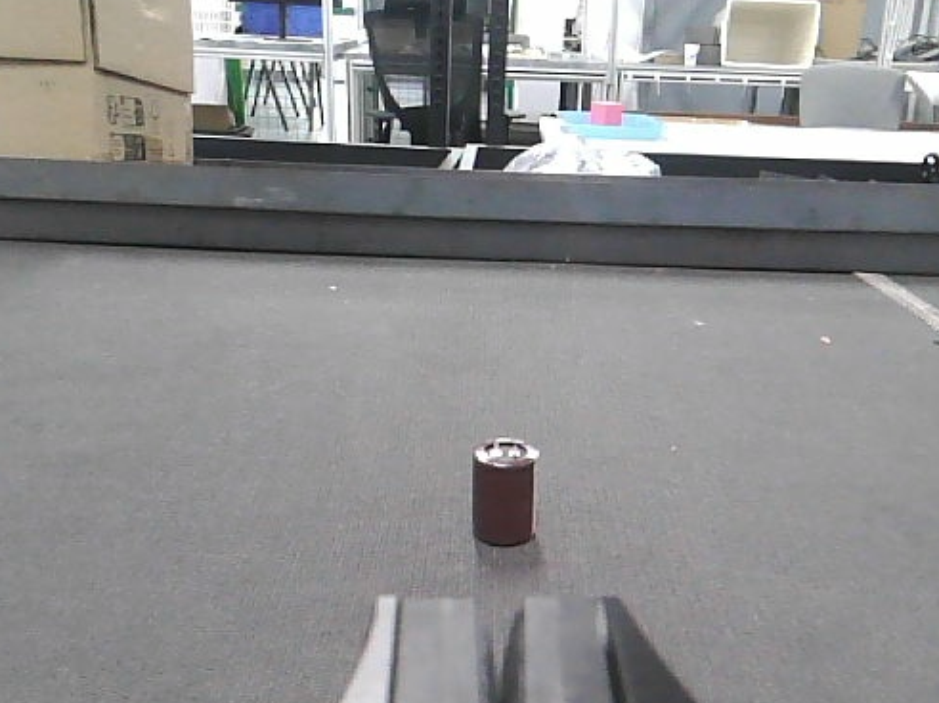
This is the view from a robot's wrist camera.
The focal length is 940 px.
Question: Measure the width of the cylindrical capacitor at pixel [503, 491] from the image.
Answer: approximately 2.8 cm

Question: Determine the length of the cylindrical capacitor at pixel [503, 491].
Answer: approximately 5.0 cm

